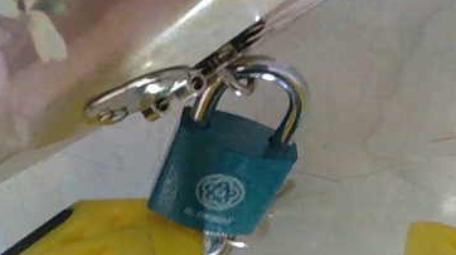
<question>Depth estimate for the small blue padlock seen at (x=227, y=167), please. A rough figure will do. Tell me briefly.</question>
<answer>Somewhere near 99 millimeters.</answer>
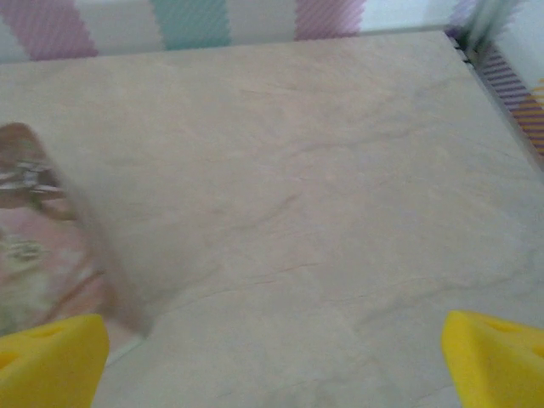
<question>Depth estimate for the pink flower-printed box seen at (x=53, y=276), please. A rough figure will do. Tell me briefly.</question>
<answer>Somewhere near 188 millimeters.</answer>
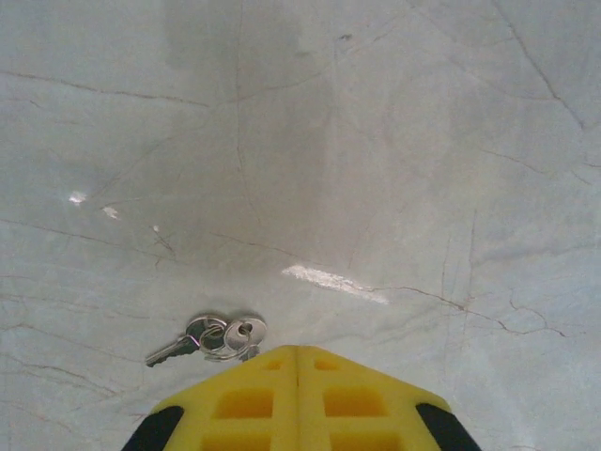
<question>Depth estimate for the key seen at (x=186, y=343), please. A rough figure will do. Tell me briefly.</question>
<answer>Somewhere near 117 millimeters.</answer>
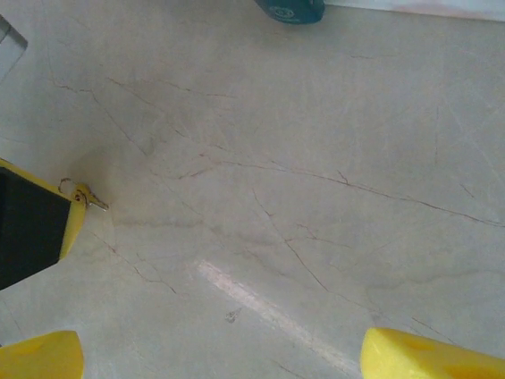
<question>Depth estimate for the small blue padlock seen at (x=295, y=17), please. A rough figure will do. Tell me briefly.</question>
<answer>Somewhere near 139 millimeters.</answer>
